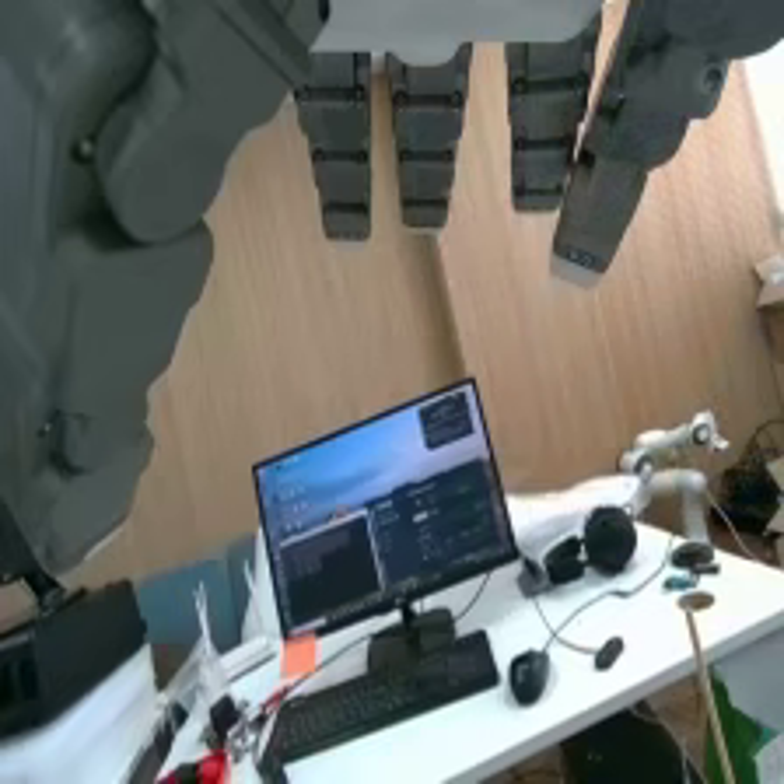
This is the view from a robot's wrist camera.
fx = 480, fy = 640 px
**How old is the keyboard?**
I can't tell the keyboard's age from the photo.

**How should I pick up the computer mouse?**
Grip it gently by its sides and lift it slowly, taking care not to tug or snag any cable.

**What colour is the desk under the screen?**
The desk is white.

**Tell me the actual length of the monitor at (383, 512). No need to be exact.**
53 centimetres

